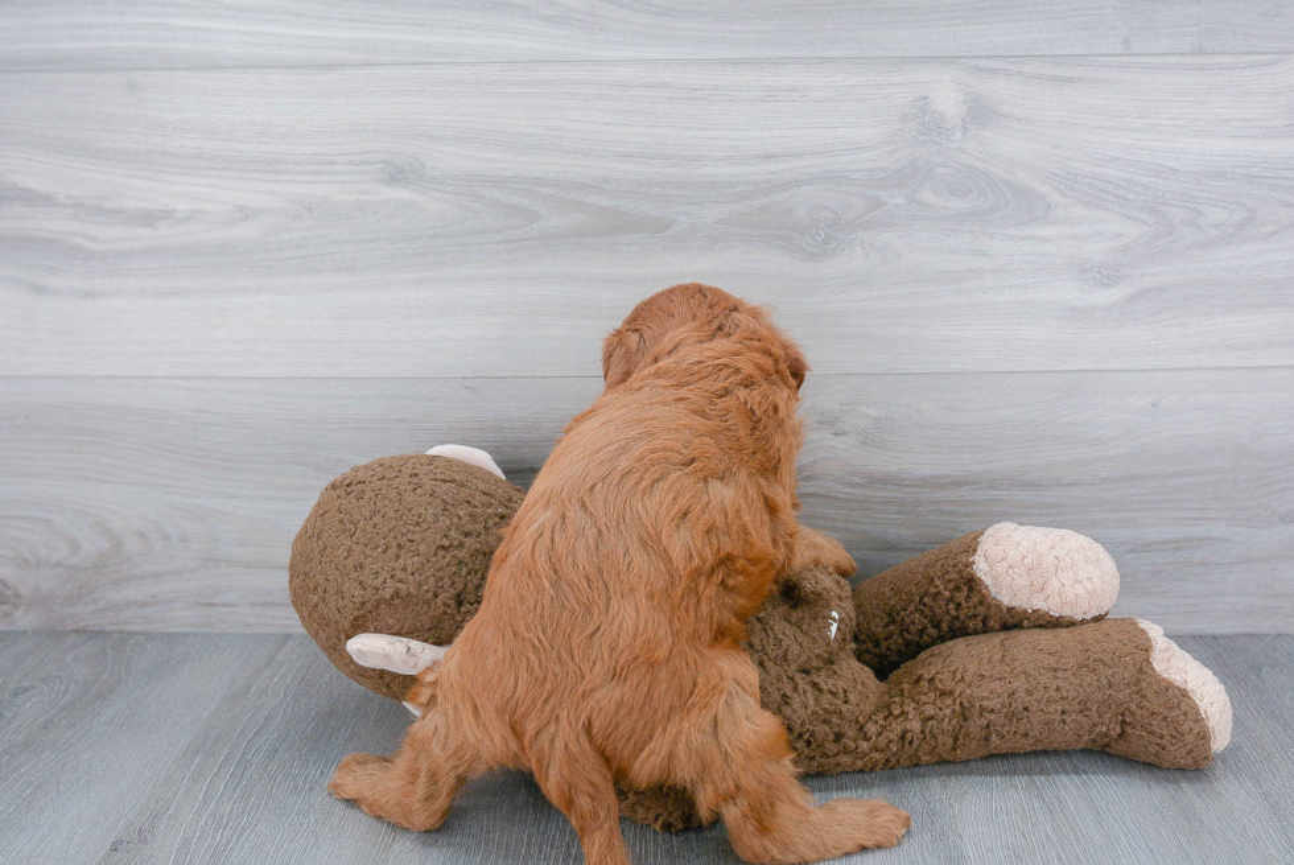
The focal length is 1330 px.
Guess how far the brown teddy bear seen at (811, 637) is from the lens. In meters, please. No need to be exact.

The camera is 0.71 meters from the brown teddy bear seen at (811, 637).

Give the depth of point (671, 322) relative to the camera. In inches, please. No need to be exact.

About 27 inches from the camera.

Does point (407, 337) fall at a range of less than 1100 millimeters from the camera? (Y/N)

Y

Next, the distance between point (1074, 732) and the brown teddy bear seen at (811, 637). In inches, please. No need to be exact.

They're about 6 inches apart.

